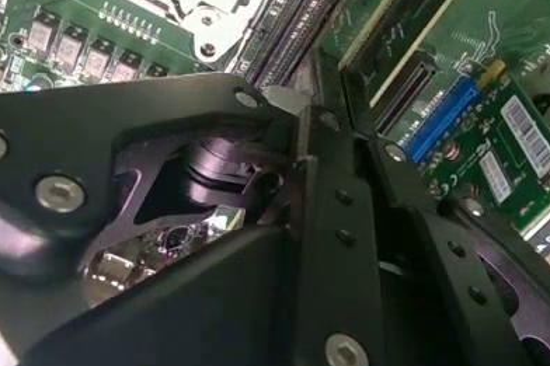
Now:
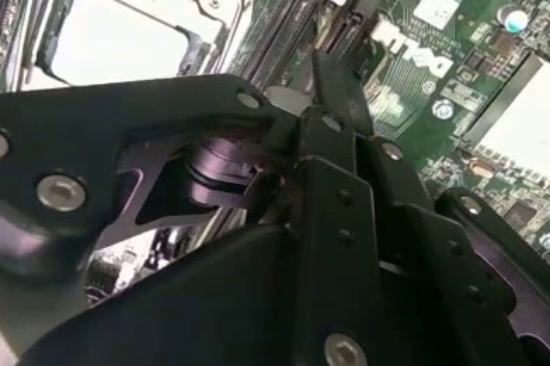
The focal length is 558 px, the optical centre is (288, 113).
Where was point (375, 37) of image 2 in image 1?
out of view
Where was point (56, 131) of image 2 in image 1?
on the gripper
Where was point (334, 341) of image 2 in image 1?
on the gripper
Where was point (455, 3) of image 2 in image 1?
out of view
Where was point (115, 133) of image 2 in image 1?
on the gripper
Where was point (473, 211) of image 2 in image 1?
on the gripper
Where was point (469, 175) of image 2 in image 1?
out of view
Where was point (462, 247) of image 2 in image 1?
on the gripper
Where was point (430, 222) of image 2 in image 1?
on the gripper
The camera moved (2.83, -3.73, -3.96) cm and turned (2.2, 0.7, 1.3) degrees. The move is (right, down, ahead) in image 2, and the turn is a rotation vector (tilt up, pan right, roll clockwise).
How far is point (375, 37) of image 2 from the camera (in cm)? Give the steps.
Same point in image 1: out of view, so can't triangulate
Estimated depth ≈ 18.6 cm
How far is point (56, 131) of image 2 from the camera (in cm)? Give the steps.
Same point in image 1: it moves with the camera, so can't triangulate
Estimated depth ≈ 8.3 cm
